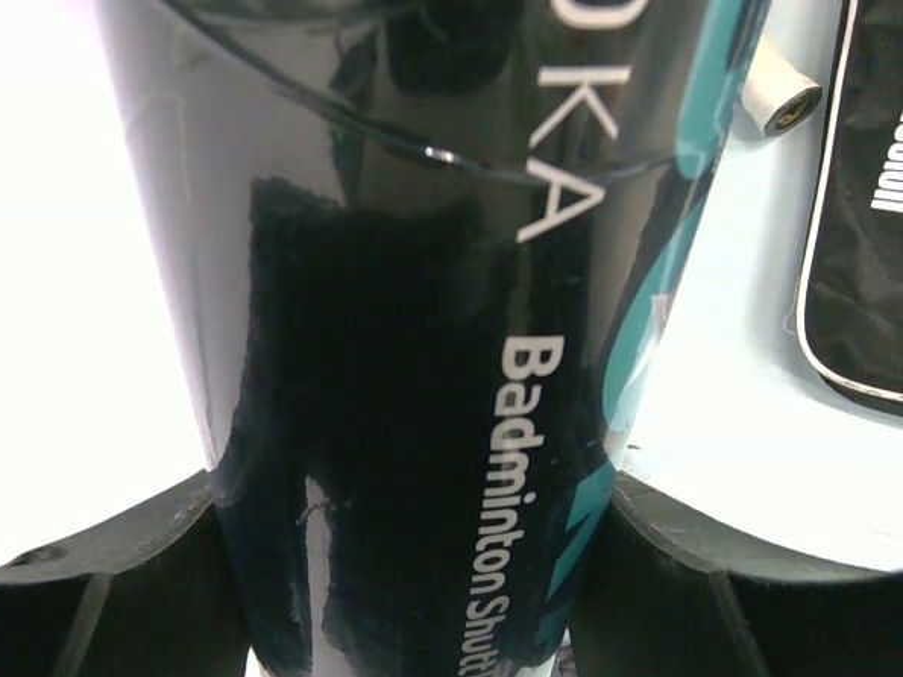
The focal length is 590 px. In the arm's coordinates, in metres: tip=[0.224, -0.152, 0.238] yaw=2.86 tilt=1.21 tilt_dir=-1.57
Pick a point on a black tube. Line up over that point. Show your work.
Black tube: pixel (387, 395)
Where the gripper would land: (664, 477)
Offset right in the image ≈ 0.051 m (as if seen from straight overhead; perspective puts the point's pixel left of the landing spot)
Offset up in the image ≈ -0.006 m (as if seen from straight overhead; perspective puts the point's pixel above the landing spot)
Image right, in the arm's axes = (cos(yaw), sin(yaw)) = (cos(2.86), sin(2.86)) = (-0.961, 0.278)
Image up, in the arm's axes = (-sin(yaw), cos(yaw)) = (-0.278, -0.961)
Move = offset right × image right + offset up × image up = 0.051 × (-0.961, 0.278) + (-0.006) × (-0.278, -0.961) = (-0.047, 0.020) m
New position = tip + move = (0.224, -0.152) + (-0.047, 0.020) = (0.177, -0.132) m
Length of the move = √((-0.047)² + 0.020²) = 0.051 m
Lined up to begin with (within 0.02 m)? 0.051 ≥ 0.02, so no
